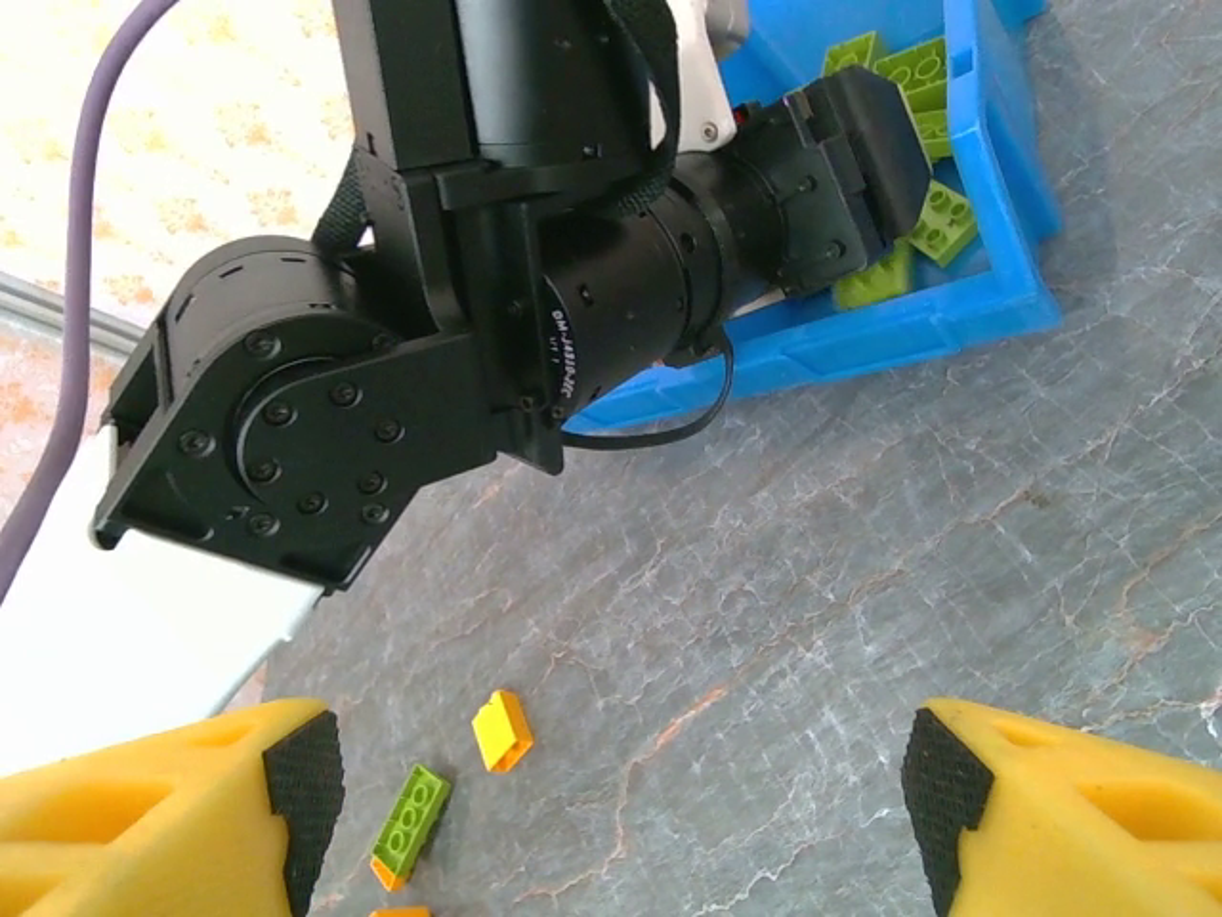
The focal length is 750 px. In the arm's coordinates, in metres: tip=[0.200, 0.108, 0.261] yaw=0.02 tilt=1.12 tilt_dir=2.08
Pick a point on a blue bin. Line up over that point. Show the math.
Blue bin: at (990, 297)
Where the gripper would land: (1134, 792)
Gap right in the picture ≈ 0.010 m, after correcting for the viewing angle (in raw pixels, the point is left of the landing spot)
Gap up in the picture ≈ 0.177 m
Picture right, in the arm's axes = (cos(yaw), sin(yaw)) = (cos(0.02), sin(0.02)) = (1.000, 0.020)
Picture up, in the arm's axes = (-sin(yaw), cos(yaw)) = (-0.020, 1.000)
Move = gap right × picture right + gap up × picture up = 0.010 × (1.000, 0.020) + 0.177 × (-0.020, 1.000) = (0.006, 0.177) m
Goal = tip + move = (0.200, 0.108) + (0.006, 0.177) = (0.206, 0.285) m
Distance to move = √(0.006² + 0.177²) = 0.177 m
Lined up already (within 0.02 m)? 0.177 ≥ 0.02, so no
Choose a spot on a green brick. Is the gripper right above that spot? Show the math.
Green brick: at (919, 67)
Where the gripper would land: (1134, 792)
Gap right in the picture ≈ 0.002 m
Gap up in the picture ≈ 0.350 m
Picture right, in the arm's axes = (cos(yaw), sin(yaw)) = (cos(0.02), sin(0.02)) = (1.000, 0.020)
Picture up, in the arm's axes = (-sin(yaw), cos(yaw)) = (-0.020, 1.000)
Move = gap right × picture right + gap up × picture up = 0.002 × (1.000, 0.020) + 0.350 × (-0.020, 1.000) = (-0.005, 0.350) m
Goal = tip + move = (0.200, 0.108) + (-0.005, 0.350) = (0.195, 0.458) m
Distance to move = √((-0.005)² + 0.350²) = 0.350 m
Lined up (within 0.02 m)? 0.350 ≥ 0.02, so no
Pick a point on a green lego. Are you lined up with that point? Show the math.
Green lego: at (884, 281)
Where the gripper would land: (1134, 792)
Gap right in the picture ≈ -0.038 m
Gap up in the picture ≈ 0.228 m
Picture right, in the arm's axes = (cos(yaw), sin(yaw)) = (cos(0.02), sin(0.02)) = (1.000, 0.020)
Picture up, in the arm's axes = (-sin(yaw), cos(yaw)) = (-0.020, 1.000)
Move = gap right × picture right + gap up × picture up = -0.038 × (1.000, 0.020) + 0.228 × (-0.020, 1.000) = (-0.043, 0.227) m
Goal = tip + move = (0.200, 0.108) + (-0.043, 0.227) = (0.157, 0.335) m
Distance to move = √((-0.043)² + 0.227²) = 0.231 m
Lined up (within 0.02 m)? 0.231 ≥ 0.02, so no
